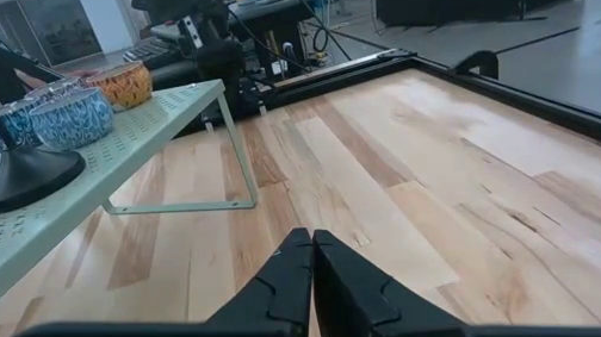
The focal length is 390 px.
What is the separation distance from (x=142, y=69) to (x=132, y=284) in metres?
0.215

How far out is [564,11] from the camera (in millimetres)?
3842

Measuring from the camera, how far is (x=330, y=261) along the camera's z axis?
0.083 metres

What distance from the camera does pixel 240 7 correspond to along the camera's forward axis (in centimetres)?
111.2

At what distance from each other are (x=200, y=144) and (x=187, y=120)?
346 mm

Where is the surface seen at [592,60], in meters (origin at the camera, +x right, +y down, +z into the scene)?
(1.937, -0.722, 2.705)

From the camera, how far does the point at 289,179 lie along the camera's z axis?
49.3cm

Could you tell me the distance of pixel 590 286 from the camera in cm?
27.2

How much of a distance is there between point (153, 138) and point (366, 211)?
0.733 ft

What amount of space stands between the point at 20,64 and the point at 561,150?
2.563 ft

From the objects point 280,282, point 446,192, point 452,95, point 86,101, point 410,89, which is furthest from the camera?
point 410,89

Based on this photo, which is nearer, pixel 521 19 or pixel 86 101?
pixel 86 101

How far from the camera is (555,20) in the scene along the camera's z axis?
3.647m

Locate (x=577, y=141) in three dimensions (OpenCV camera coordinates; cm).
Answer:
(29.4, -2.9, 42.9)

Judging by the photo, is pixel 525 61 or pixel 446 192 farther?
pixel 525 61

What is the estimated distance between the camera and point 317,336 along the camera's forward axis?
0.258 metres

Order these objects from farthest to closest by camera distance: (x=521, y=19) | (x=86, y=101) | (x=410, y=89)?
1. (x=521, y=19)
2. (x=410, y=89)
3. (x=86, y=101)

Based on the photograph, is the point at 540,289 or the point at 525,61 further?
the point at 525,61

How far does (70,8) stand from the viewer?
416.7cm

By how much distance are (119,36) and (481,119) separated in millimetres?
4653

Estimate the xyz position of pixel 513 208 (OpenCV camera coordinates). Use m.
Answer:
(0.190, 0.037, 0.357)

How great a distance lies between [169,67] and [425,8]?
4.059 metres

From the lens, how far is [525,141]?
45.1 cm
